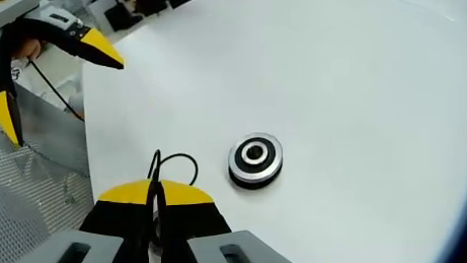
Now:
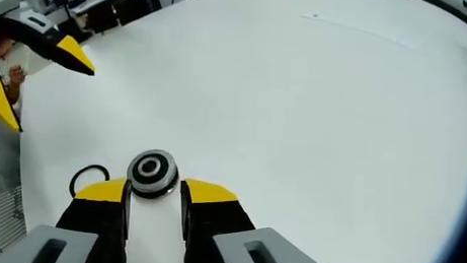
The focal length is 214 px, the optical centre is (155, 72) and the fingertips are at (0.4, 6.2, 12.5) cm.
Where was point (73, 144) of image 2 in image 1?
[127, 136]
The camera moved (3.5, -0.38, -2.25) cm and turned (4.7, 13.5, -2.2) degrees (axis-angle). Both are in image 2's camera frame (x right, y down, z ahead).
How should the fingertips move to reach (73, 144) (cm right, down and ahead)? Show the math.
Match in image 1: (127, 136)
Lens distortion: too large to triangulate
Depth ≈ 24.1 cm
Right of the camera ≈ -10.2 cm
Down from the camera ≈ 8.9 cm
From the fingertips = (right, down, depth) - fingertips = (-10.2, 8.9, 24.1) - (0.4, 6.2, 12.5) = (-10.6, 2.7, 11.6) cm
Would the fingertips close on that exact spot? no
